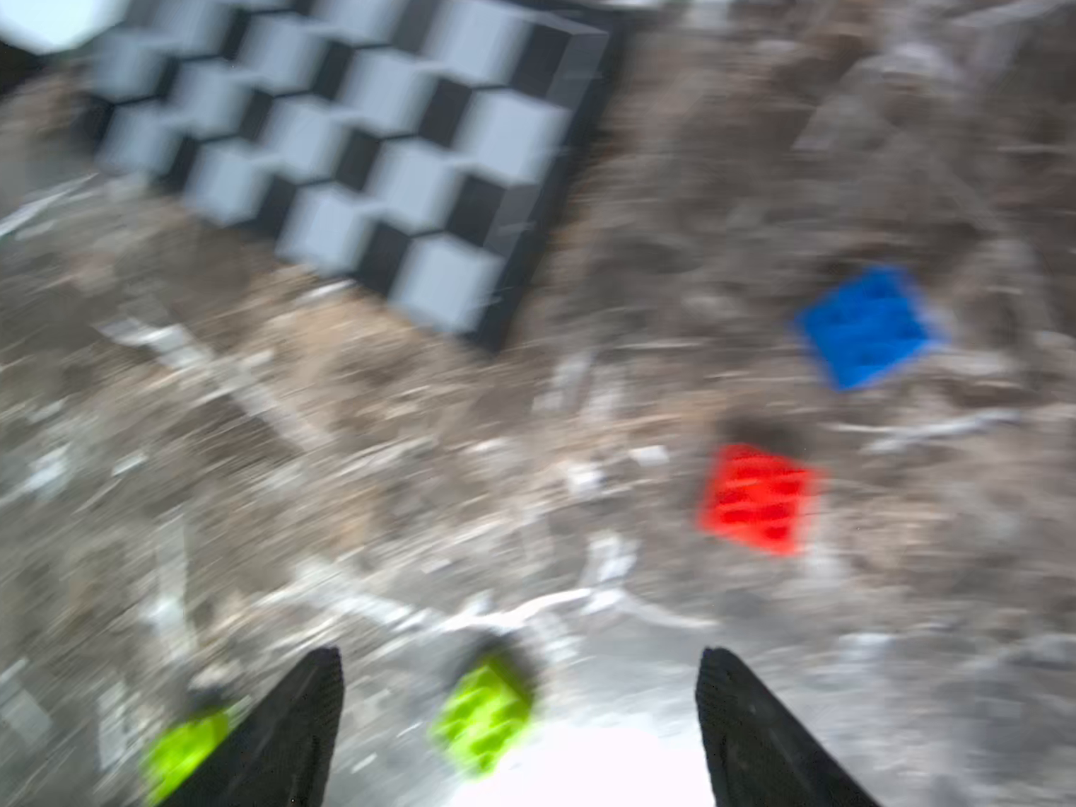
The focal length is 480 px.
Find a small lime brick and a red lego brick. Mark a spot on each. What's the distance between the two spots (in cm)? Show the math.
Small lime brick: pixel (482, 723), depth ≈ 19.6 cm
Red lego brick: pixel (760, 486), depth ≈ 17.7 cm
Offset across the image ≈ 14.0 cm
Depth offset = 19.6 − 17.7 = 1.9 cm
Straight-line distance = √(offset across the image² + depth offset²) = √(14.0² + 1.9²) = 14.1 cm
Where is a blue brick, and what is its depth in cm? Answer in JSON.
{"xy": [864, 327], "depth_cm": 17.1}
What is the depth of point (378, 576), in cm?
23.4
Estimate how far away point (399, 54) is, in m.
0.212
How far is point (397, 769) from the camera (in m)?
0.225
